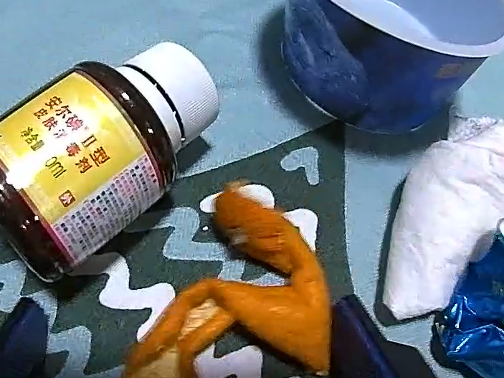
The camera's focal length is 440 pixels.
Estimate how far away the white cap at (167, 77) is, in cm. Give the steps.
Actual size ≈ 2.8 cm
Endpoints: (147, 49), (204, 129)
Apparent size = √((204 - 147)² + (129 - 49)²) = 98 px
Depth = focal length × actual size / apparent size = 440 × 2.8 / 98 = 12.6 cm
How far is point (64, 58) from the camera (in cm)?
16.5
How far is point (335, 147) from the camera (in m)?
0.14
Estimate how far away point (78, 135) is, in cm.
9.6
